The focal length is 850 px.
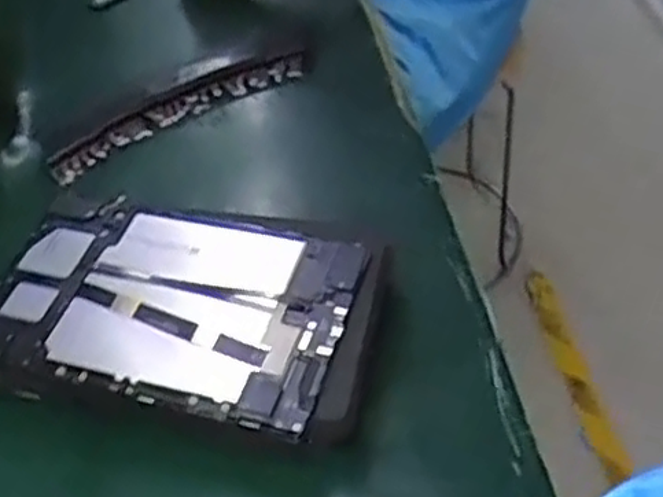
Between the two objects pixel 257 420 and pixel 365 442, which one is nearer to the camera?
pixel 257 420

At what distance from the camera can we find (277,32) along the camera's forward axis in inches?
34.45

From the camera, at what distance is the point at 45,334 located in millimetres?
537

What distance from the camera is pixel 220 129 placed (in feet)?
2.551

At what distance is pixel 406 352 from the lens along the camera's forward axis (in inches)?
22.55

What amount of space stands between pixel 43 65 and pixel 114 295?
666 millimetres

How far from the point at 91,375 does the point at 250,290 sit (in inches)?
4.41

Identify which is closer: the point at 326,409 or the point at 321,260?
the point at 326,409

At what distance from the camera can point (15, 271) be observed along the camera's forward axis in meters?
0.581

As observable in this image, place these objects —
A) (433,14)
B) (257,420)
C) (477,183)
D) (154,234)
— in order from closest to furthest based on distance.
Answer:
(257,420)
(154,234)
(433,14)
(477,183)

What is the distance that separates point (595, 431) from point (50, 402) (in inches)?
40.40

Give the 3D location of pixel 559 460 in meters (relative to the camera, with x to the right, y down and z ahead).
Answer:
(0.414, 0.385, 1.542)

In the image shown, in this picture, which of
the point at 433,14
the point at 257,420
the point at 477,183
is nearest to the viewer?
the point at 257,420

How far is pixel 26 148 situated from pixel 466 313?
40.8 cm

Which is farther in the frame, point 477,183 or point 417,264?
point 477,183

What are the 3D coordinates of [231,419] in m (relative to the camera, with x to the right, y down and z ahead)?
(-0.058, 0.098, 0.486)

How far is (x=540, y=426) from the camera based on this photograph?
1.538 meters

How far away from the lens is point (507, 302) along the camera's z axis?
1488 mm

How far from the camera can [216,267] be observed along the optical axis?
567 millimetres

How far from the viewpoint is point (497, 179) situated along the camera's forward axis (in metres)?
1.569

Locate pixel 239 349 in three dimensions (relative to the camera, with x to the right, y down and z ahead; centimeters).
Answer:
(-5.7, 6.2, 52.1)

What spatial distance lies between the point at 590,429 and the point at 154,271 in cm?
98.6

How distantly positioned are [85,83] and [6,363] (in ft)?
2.135
